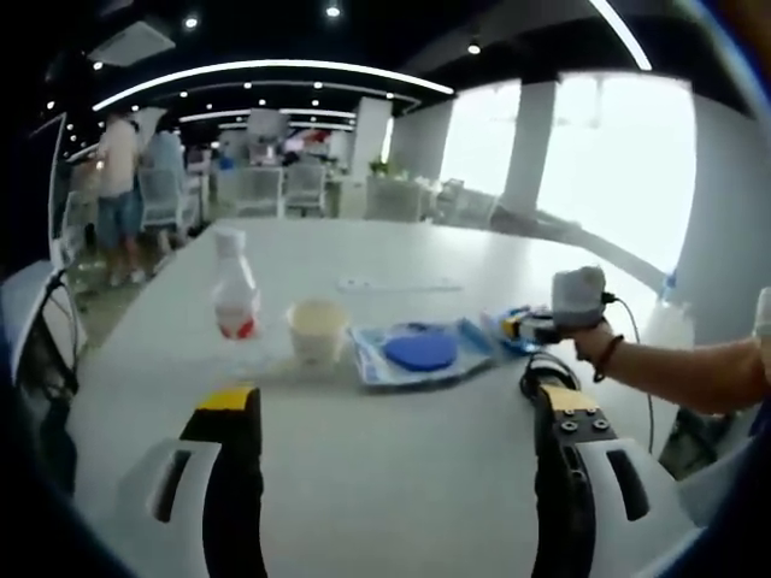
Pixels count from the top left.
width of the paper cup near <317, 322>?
I'd put it at 58 mm.
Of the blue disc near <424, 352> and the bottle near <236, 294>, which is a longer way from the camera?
The more distant is the blue disc.
